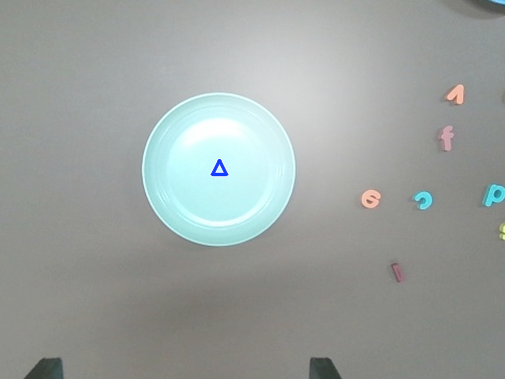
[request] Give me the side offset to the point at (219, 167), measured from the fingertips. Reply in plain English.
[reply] For the fingers to line up with the point at (219, 167), the hand should shift 1.7 centimeters to the right.
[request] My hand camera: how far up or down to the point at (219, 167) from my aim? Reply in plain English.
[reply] In tool coordinates, the vertical delta from the gripper's pointing axis to the point at (219, 167) is 8.3 centimeters up.
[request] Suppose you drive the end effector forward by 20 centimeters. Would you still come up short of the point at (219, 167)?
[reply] Yes.
